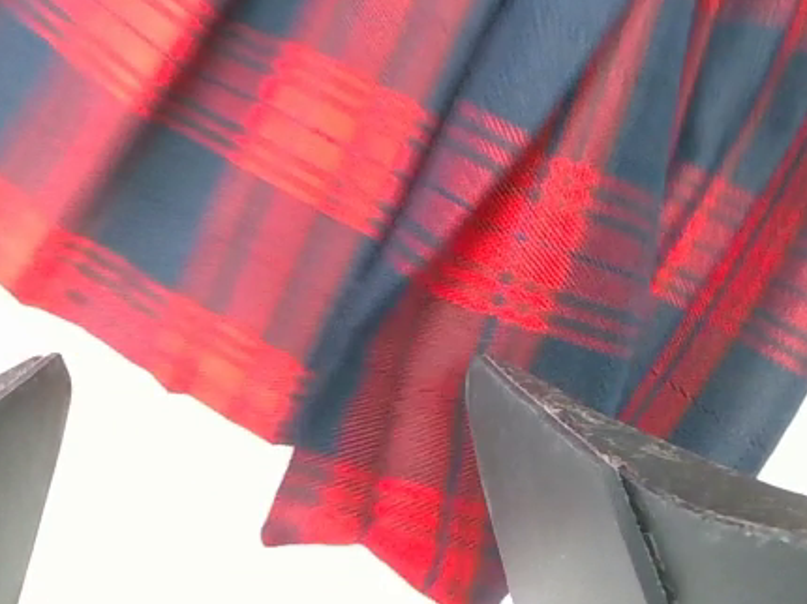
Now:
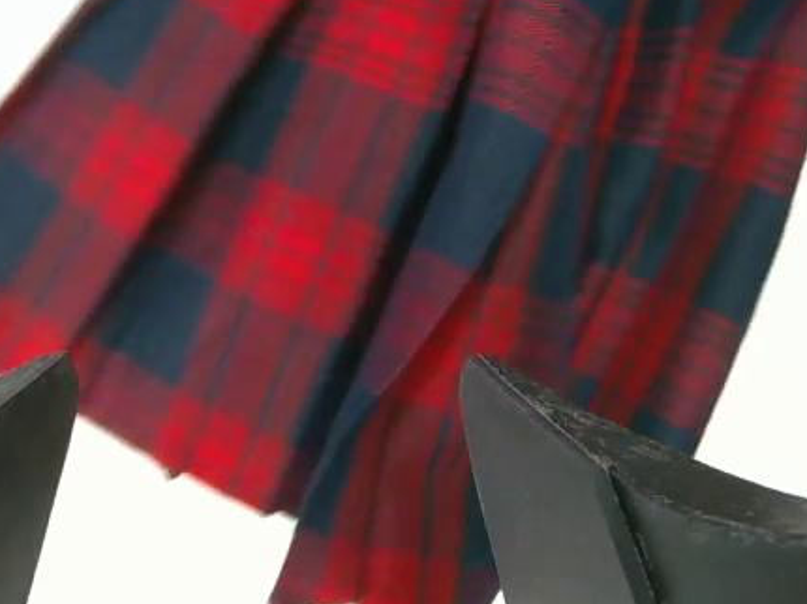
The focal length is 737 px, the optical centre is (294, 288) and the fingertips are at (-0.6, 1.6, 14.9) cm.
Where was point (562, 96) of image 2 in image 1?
out of view
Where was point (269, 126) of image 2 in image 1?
out of view
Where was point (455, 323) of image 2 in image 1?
[507, 203]
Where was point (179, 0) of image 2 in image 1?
out of view
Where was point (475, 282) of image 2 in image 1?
[536, 154]
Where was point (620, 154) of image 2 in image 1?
[730, 26]
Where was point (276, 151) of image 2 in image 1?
[307, 11]
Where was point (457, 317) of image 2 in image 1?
[511, 195]
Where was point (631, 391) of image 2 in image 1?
[725, 321]
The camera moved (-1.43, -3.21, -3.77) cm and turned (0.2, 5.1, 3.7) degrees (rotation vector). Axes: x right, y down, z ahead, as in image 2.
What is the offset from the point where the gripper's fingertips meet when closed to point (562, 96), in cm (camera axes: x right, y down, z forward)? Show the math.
Match in image 1: out of view, so can't triangulate
Estimated depth ≈ 19.7 cm
Right of the camera = (x − centre x) × depth / focal length = (562 − 294) × 19.7 / 737 = 7.2 cm
Down from the camera = (y − centre y) × depth / focal length = (96 − 288) × 19.7 / 737 = -5.1 cm
From the fingertips = (right, down, depth) − fingertips = (7.2, -5.1, 19.7) − (-0.6, 1.6, 14.9) = (7.8, -6.7, 4.8) cm
Between the fingers? no
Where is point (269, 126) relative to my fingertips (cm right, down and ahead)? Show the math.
Match in image 1: out of view, so can't triangulate
Estimated depth ≈ 25.3 cm
Right of the camera = (x − centre x) × depth / focal length = (269 − 294) × 25.3 / 737 = -0.9 cm
Down from the camera = (y − centre y) × depth / focal length = (126 − 288) × 25.3 / 737 = -5.6 cm
From the fingertips = (right, down, depth) − fingertips = (-0.9, -5.6, 25.3) − (-0.6, 1.6, 14.9) = (-0.3, -7.2, 10.4) cm
Between the fingers? no
